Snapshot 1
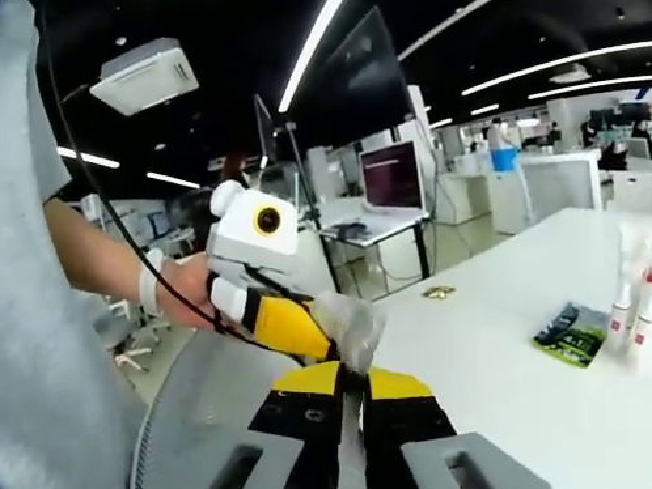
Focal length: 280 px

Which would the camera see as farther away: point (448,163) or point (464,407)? Point (448,163)
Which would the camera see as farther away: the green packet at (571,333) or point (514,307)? Point (514,307)
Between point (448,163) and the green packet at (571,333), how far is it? ~162.4 inches
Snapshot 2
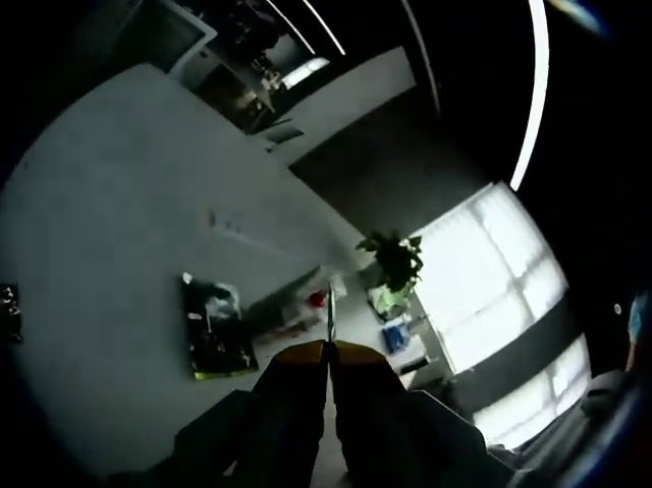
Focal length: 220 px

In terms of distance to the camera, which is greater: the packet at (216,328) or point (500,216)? Point (500,216)
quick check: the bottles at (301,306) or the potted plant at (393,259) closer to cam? The bottles
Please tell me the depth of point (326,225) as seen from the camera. ~43.4 inches
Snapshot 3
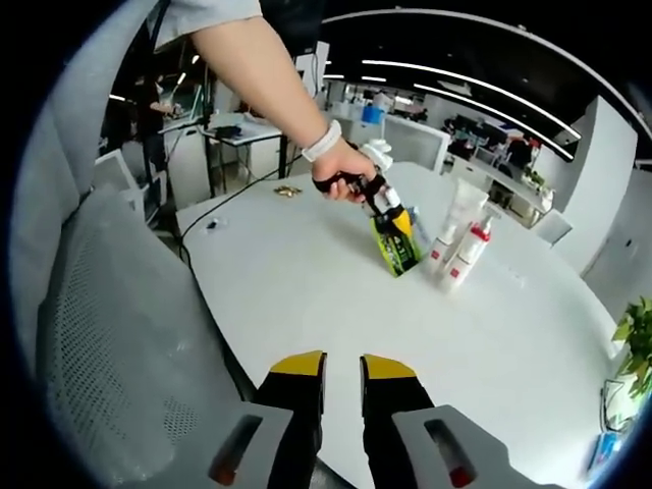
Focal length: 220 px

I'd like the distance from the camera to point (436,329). ~11.6 inches
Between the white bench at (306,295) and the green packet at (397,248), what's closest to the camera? The white bench
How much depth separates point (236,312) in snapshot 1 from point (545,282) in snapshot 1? ~11.4 inches
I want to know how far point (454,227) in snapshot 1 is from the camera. ~136.5 inches
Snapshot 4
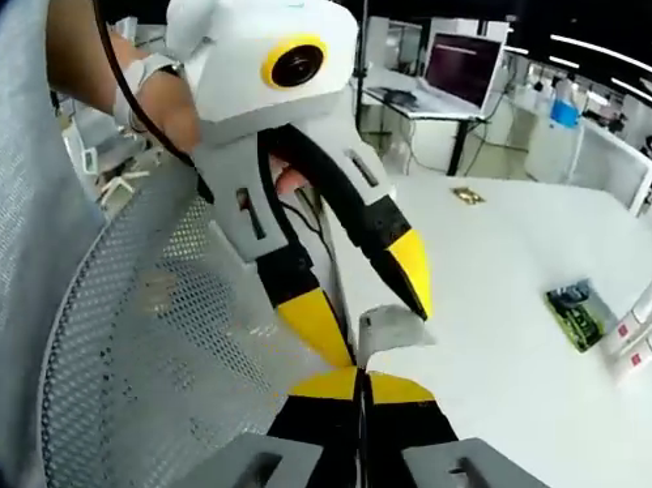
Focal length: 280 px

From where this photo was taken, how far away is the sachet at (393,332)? ~5.2 inches
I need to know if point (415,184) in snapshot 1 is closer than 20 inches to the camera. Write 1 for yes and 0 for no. 0
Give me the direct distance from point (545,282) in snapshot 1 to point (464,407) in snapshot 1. ~14.7 inches
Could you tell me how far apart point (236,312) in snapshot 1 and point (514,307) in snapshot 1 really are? ~19.7 inches
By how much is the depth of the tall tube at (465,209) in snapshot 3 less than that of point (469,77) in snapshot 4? 12.1 inches
